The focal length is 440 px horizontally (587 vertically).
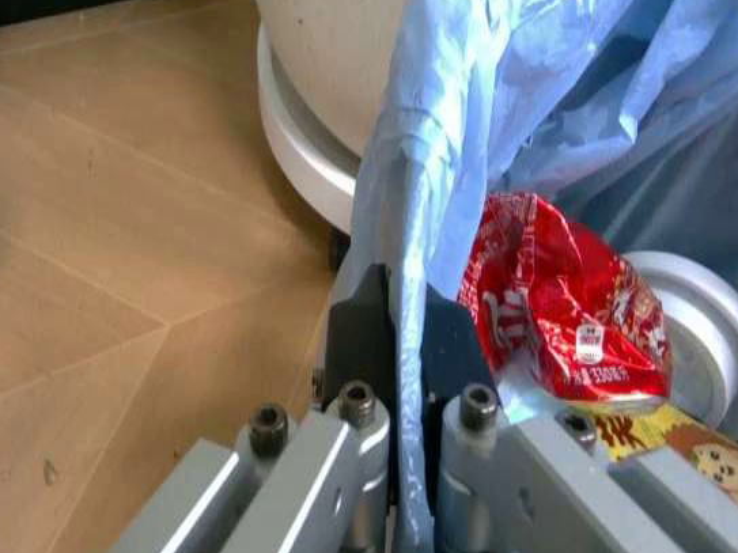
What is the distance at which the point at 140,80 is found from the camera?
22.61 inches

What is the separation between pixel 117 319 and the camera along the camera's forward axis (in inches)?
17.15

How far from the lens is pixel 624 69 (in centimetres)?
18.4

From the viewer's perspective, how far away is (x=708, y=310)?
0.201 metres

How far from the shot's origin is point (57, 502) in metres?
0.362

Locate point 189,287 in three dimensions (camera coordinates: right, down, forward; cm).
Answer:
(-19.2, 0.9, 46.1)

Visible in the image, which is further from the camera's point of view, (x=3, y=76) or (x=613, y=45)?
(x=3, y=76)

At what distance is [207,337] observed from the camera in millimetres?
441

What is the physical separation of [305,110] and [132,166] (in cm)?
23.3

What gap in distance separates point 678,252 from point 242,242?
40.3cm

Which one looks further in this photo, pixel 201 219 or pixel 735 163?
pixel 201 219

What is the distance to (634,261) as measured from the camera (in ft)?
0.692

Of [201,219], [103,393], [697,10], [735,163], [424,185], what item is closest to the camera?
[424,185]

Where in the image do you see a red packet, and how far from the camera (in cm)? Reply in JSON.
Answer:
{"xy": [563, 302], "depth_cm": 19.1}

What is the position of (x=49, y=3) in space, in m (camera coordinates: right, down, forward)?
(-0.441, -0.283, 0.592)

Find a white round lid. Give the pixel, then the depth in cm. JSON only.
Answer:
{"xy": [704, 334], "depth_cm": 19.9}

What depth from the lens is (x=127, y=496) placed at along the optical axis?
0.372m

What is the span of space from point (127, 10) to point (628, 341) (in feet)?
2.321

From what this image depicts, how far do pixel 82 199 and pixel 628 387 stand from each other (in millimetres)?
540
